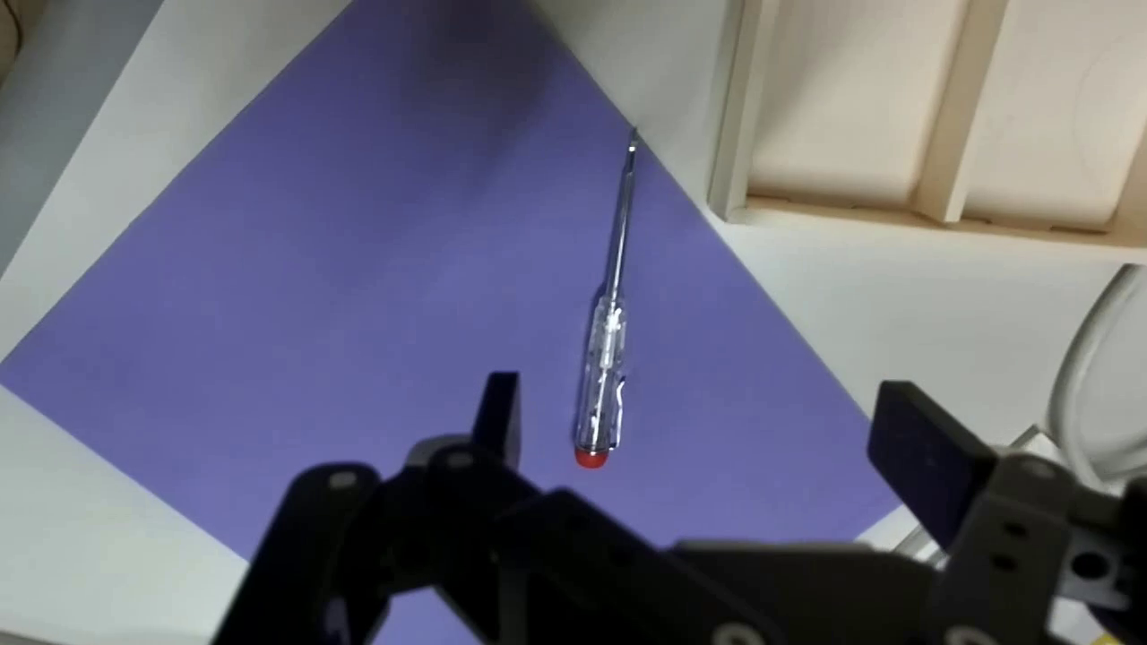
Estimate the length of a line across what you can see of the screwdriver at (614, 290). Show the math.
Physical span ≈ 14.5 cm
Edge pixels: (592, 467), (635, 128)
Span in pixels = √((635 − 592)² + (467 − 128)²) = 342 px
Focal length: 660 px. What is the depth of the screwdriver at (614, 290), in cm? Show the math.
Distance = focal length × physical span / span in pixels = 660 × 14.5 / 342 = 28.0 cm
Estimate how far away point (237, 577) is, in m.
0.310
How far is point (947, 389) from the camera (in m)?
0.306
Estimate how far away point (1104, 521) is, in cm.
11.1
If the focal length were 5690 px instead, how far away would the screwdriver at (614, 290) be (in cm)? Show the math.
Distance = focal length × physical span / span in pixels = 5690 × 14.5 / 342 = 241.2 cm
